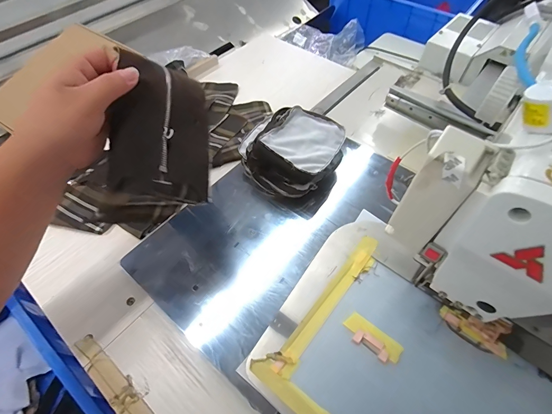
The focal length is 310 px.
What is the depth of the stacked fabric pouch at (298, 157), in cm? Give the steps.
Endpoints: (328, 117), (259, 186)
Real span ~ 17.3 cm
Span in the image = sqrt((328 - 259)**2 + (186 - 117)**2) = 98 px
Distance from the camera = focal length * real span / span in the image = 310 * 17.3 / 98 = 54.7 cm
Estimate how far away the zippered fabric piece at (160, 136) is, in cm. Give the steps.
Endpoints: (133, 52), (120, 223)
Real span ~ 19.2 cm
Span in the image = sqrt((133 - 120)**2 + (223 - 52)**2) = 171 px
Distance from the camera = focal length * real span / span in the image = 310 * 19.2 / 171 = 34.8 cm
